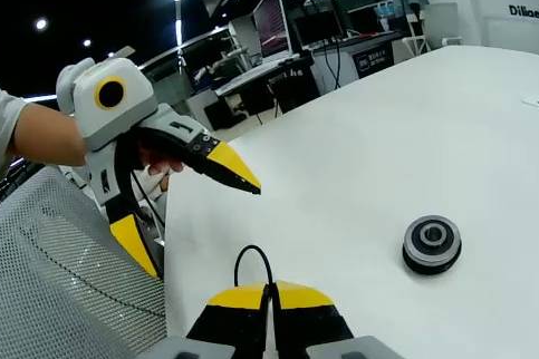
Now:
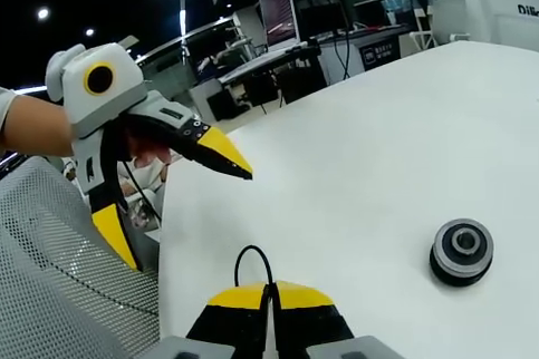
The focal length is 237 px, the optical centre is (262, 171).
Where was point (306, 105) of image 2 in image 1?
[300, 114]
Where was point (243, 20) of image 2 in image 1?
[239, 29]
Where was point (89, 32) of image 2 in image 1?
[87, 43]
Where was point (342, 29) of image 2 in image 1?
[336, 37]
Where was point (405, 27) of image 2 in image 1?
[398, 33]
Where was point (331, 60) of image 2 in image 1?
[324, 69]
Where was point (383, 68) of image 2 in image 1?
[374, 76]
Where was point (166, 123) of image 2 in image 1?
[177, 137]
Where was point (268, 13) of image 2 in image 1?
[261, 26]
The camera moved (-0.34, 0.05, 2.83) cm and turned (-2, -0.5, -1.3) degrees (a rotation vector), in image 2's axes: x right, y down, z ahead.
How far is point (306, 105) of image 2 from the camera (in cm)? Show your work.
In image 1: (300, 114)
Lens distortion: small
Corrected for the turn = (300, 114) rotated by (2, 0.5, 1.3) degrees = (304, 106)
Shift in x = 304 - 306 = -2 px, too small to triangulate
Estimated depth ≈ 47.7 cm
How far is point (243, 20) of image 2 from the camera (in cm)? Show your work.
In image 1: (239, 29)
Lens distortion: too large to triangulate
Estimated depth ≈ 432.2 cm
